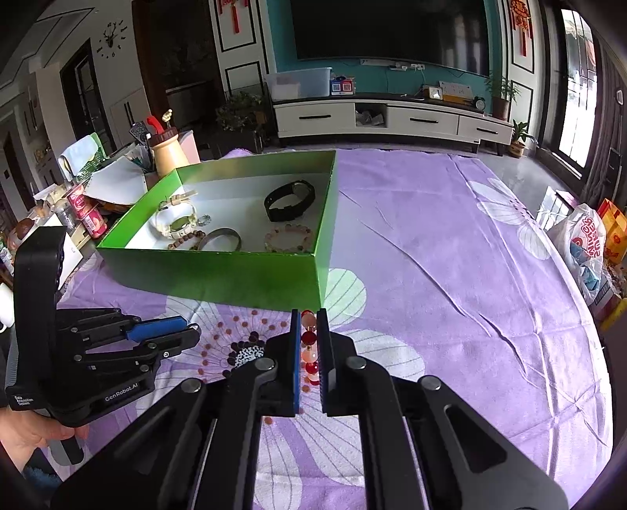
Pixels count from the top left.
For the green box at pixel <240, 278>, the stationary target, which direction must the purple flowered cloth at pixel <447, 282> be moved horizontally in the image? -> left
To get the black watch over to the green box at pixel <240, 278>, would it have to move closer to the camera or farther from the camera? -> closer
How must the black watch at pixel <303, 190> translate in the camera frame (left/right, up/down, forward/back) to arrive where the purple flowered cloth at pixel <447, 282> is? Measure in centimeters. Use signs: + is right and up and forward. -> 15.1, -12.1, -12.1
